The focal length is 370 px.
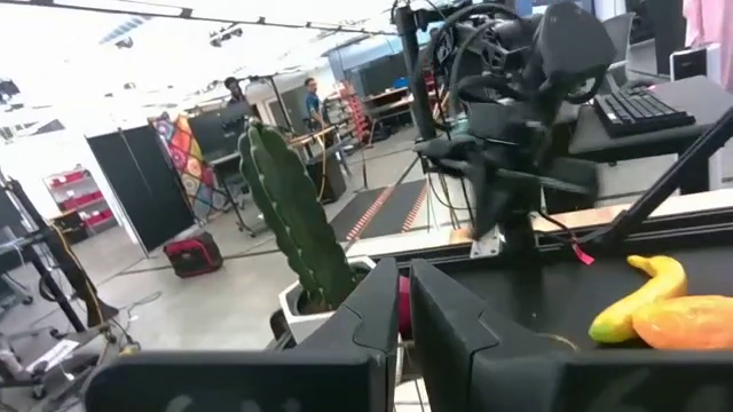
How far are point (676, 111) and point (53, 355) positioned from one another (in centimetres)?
372.2

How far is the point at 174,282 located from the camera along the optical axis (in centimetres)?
375.8

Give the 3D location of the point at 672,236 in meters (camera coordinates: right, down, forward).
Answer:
(0.441, 0.039, 0.534)

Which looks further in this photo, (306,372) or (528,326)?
(528,326)

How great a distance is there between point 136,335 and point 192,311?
1.461 ft

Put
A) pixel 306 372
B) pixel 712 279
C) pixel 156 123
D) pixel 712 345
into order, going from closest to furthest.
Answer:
pixel 306 372 < pixel 712 345 < pixel 712 279 < pixel 156 123

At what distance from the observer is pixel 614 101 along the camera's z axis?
106.6 centimetres

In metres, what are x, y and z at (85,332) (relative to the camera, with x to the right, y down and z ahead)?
(-2.235, 0.968, 2.883)

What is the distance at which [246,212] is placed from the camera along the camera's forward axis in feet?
15.157

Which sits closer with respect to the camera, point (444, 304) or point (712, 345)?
point (444, 304)

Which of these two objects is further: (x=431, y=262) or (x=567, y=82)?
(x=431, y=262)

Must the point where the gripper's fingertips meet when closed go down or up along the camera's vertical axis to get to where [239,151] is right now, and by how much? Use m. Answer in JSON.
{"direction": "up", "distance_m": 0.079}

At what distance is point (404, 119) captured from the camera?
575.4 cm

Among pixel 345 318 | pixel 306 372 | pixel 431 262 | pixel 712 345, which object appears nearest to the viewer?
pixel 306 372

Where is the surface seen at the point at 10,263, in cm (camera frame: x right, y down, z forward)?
(-249.3, 37.8, 255.3)

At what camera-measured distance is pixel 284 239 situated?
1.328 ft

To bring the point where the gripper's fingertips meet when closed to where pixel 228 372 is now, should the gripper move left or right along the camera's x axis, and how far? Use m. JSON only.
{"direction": "left", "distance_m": 0.024}

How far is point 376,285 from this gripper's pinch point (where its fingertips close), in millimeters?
27

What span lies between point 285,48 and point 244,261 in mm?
3198

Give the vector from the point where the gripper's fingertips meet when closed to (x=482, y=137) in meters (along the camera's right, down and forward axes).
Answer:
(0.110, -0.095, 0.284)

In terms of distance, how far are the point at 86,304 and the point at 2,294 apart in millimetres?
552

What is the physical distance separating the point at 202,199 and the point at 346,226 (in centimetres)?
239.2

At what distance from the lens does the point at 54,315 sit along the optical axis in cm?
320.4

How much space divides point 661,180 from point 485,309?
24.09 inches

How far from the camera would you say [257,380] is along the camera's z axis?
35 mm

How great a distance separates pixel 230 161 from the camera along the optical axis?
4.160 metres

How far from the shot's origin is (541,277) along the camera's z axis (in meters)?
0.568
